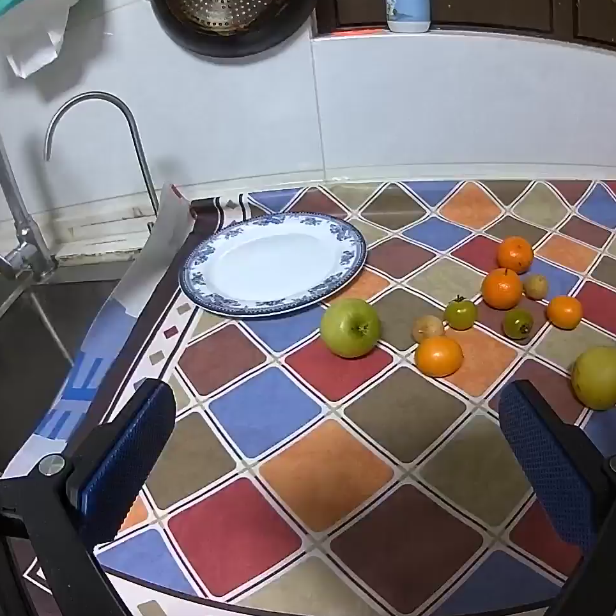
With x set to the green apple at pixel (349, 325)'s center column, would img[:, x:] contain the yellow-green fruit at pixel (602, 374)'s center?
yes
If the wrist camera were rolled a full turn about its viewing axis before the shot, which side of the green apple would the yellow-green fruit at pixel (602, 374) appear on, left or right?
right
